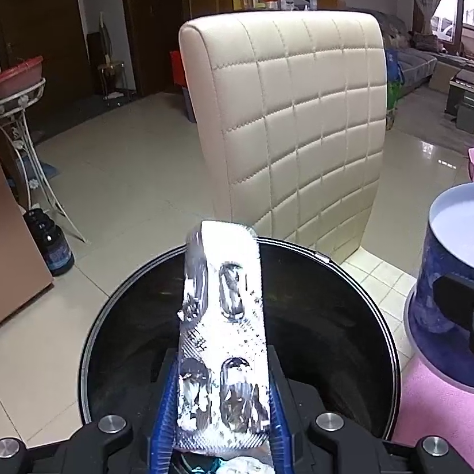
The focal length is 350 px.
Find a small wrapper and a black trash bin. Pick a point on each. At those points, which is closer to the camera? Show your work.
Small wrapper: at (224, 397), depth ≈ 9.2 cm
Black trash bin: at (329, 334), depth ≈ 29.0 cm
Comparison: 9.2 < 29.0
Closer: small wrapper
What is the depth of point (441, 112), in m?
2.690
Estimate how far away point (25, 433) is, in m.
0.910
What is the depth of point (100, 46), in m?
3.103
